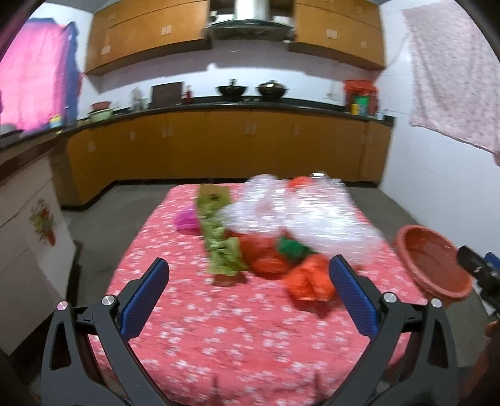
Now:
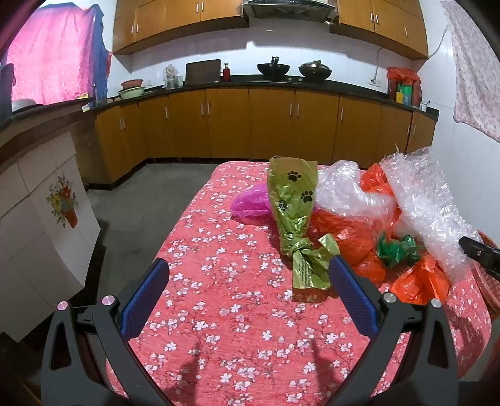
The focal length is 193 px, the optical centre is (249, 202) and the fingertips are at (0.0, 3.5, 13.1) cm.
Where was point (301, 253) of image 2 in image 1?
[218, 251]
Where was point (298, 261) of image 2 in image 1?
[215, 257]
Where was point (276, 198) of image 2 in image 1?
[200, 214]
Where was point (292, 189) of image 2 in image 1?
[215, 206]
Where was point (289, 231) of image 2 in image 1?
[210, 237]
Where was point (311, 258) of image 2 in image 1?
[224, 255]
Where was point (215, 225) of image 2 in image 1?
[164, 236]
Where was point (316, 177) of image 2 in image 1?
[229, 197]
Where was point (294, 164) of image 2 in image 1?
[213, 188]
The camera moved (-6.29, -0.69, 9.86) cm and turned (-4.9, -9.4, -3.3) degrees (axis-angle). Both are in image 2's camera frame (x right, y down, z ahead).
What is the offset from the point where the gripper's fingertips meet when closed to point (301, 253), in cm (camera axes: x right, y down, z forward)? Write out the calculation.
Match in image 1: (218, 251)
Lens distortion: too large to triangulate
Depth ≈ 20.7 cm
Right of the camera ≈ 5.8 cm
Down from the camera ≈ 5.7 cm
From the fingertips = (right, down, depth) - fingertips = (5.8, 5.7, 20.7) - (0.0, 3.5, 13.1) = (5.8, 2.2, 7.6) cm
Between the fingers? no
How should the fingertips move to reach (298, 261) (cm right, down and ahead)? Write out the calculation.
Match in image 1: (215, 257)
Lens distortion: too large to triangulate
Depth ≈ 20.1 cm
Right of the camera ≈ 5.4 cm
Down from the camera ≈ 6.5 cm
From the fingertips = (right, down, depth) - fingertips = (5.4, 6.5, 20.1) - (0.0, 3.5, 13.1) = (5.4, 3.0, 7.0) cm
Between the fingers? no
